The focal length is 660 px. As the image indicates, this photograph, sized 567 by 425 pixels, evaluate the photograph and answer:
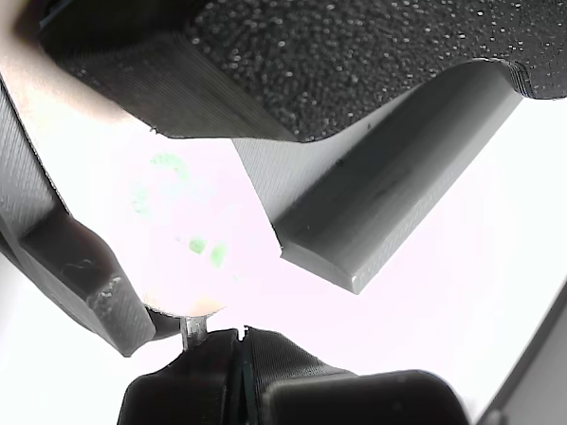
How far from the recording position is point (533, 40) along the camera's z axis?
8.0cm

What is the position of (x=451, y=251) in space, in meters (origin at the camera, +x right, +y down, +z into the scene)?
(0.092, 0.021, 0.350)

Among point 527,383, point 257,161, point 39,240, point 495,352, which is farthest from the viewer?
point 527,383

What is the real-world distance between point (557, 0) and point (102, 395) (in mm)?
168

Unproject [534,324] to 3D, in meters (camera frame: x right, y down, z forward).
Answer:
(0.238, 0.106, 0.576)

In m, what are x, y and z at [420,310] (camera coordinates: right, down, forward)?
(0.074, 0.053, 0.346)

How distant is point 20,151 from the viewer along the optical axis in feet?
0.283

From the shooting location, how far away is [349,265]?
12.7cm

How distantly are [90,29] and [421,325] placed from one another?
1.030ft

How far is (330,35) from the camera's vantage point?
0.067m

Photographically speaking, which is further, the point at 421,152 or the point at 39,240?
the point at 421,152

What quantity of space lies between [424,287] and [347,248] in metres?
0.220

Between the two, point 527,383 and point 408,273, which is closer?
point 408,273

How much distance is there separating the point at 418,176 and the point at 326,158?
0.021 metres

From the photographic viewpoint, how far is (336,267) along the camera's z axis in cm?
12.7

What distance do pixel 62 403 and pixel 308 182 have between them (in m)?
0.100

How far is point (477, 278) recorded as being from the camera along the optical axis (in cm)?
39.8

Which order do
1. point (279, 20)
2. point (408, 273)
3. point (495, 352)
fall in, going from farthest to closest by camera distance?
point (495, 352) → point (408, 273) → point (279, 20)

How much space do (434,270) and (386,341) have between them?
47 mm

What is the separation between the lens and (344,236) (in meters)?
0.131

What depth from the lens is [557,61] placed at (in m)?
0.087

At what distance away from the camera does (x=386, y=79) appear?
7.7 cm

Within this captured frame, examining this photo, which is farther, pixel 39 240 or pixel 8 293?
pixel 8 293
